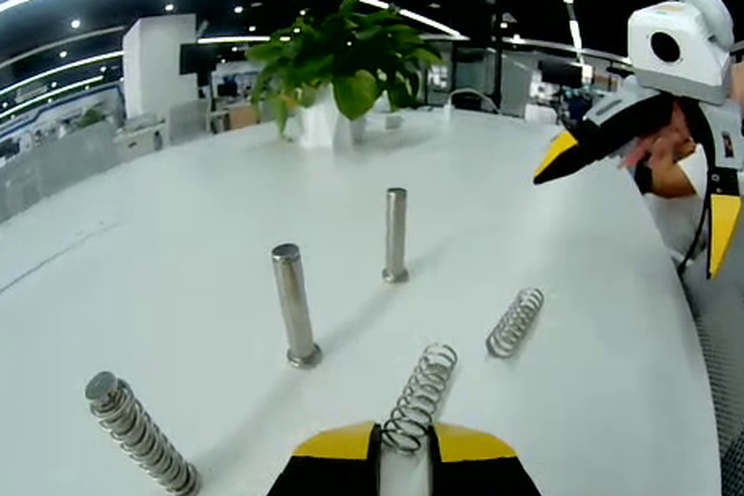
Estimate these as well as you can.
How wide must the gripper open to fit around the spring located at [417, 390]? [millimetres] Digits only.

18

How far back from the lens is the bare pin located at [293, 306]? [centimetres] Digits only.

13.6

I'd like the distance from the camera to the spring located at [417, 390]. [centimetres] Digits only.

14.1

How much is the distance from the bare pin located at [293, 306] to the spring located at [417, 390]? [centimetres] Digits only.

6.3

